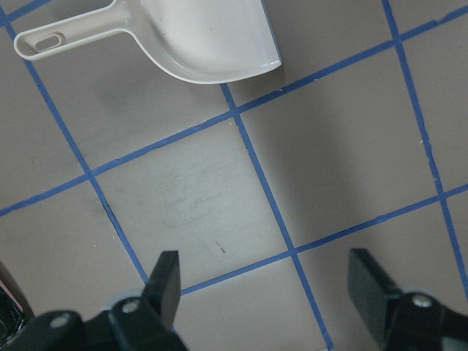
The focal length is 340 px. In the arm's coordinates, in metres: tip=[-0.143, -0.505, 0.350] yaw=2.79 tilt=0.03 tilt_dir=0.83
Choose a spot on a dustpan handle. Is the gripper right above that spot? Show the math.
Dustpan handle: at (26, 47)
Spot straight below the gripper: (255, 146)
Gap right in the image: about -0.271 m
Gap up in the image: about 0.132 m
Image right, in the arm's axes = (cos(yaw), sin(yaw)) = (cos(2.79), sin(2.79)) = (-0.939, 0.344)
Image up, in the arm's axes = (-sin(yaw), cos(yaw)) = (-0.344, -0.939)
Move = gap right * image right + gap up * image up = -0.271 * (-0.939, 0.344) + 0.132 * (-0.344, -0.939) = (0.209, -0.217) m
Target = tip + move = (-0.143, -0.505) + (0.209, -0.217) = (0.066, -0.722) m
Length of the move = sqrt(0.209^2 + (-0.217)^2) = 0.301 m
Lined up (within 0.02 m)? 0.301 >= 0.02, so no
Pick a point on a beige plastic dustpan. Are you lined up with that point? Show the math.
Beige plastic dustpan: at (205, 42)
Spot straight below the gripper: (255, 146)
Gap right in the image: about -0.066 m
Gap up in the image: about 0.143 m
Image right, in the arm's axes = (cos(yaw), sin(yaw)) = (cos(2.79), sin(2.79)) = (-0.939, 0.344)
Image up, in the arm's axes = (-sin(yaw), cos(yaw)) = (-0.344, -0.939)
Move = gap right * image right + gap up * image up = -0.066 * (-0.939, 0.344) + 0.143 * (-0.344, -0.939) = (0.013, -0.157) m
Target = tip + move = (-0.143, -0.505) + (0.013, -0.157) = (-0.130, -0.662) m
Length of the move = sqrt(0.013^2 + (-0.157)^2) = 0.158 m
Lined up (within 0.02 m)? 0.158 >= 0.02, so no
